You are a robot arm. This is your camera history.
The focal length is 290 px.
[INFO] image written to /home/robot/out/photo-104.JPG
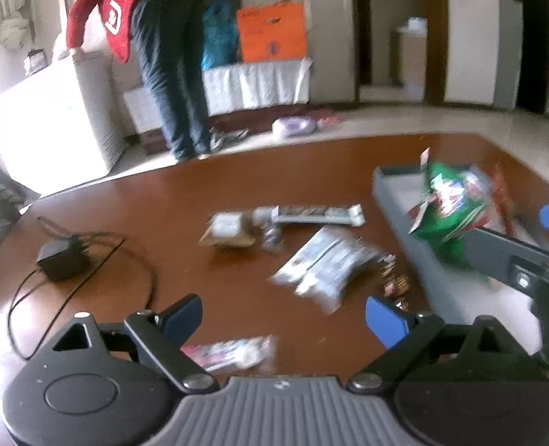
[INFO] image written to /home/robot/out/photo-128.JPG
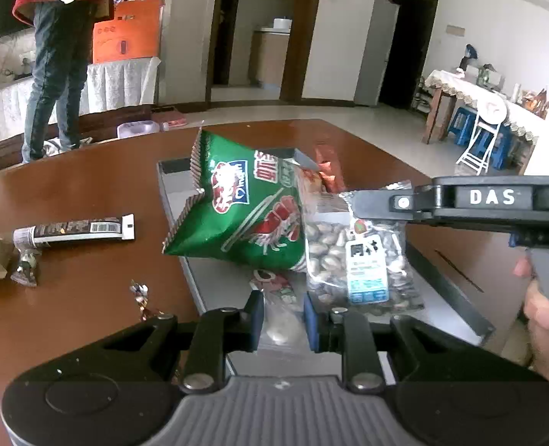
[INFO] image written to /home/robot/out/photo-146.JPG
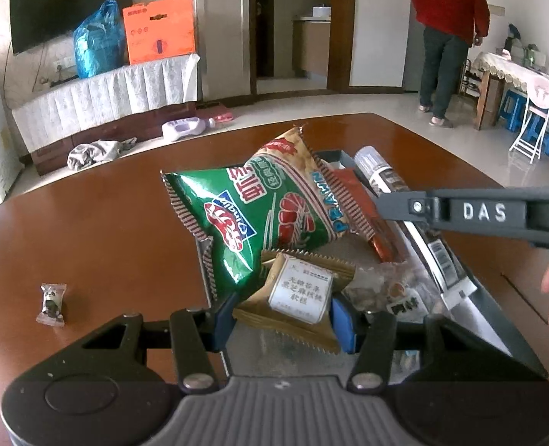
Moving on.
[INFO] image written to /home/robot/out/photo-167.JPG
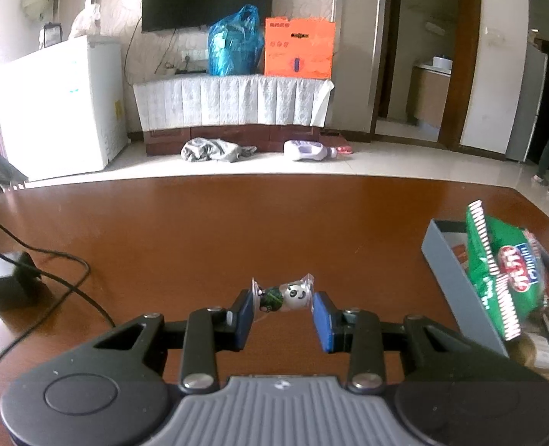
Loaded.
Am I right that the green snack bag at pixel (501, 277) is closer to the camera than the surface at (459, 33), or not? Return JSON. {"result": true}
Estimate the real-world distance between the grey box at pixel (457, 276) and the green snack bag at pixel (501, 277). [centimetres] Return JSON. {"result_cm": 5.4}
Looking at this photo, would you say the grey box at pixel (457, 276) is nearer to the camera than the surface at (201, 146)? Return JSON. {"result": true}
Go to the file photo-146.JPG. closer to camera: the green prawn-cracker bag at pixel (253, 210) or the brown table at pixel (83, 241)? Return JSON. {"result": "green prawn-cracker bag"}
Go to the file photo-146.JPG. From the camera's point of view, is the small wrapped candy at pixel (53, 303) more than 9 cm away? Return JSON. {"result": true}
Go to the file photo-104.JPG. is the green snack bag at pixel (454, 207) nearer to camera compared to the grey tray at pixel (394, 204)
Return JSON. {"result": true}
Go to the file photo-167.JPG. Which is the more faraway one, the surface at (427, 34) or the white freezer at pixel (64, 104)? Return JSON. {"result": "surface at (427, 34)"}
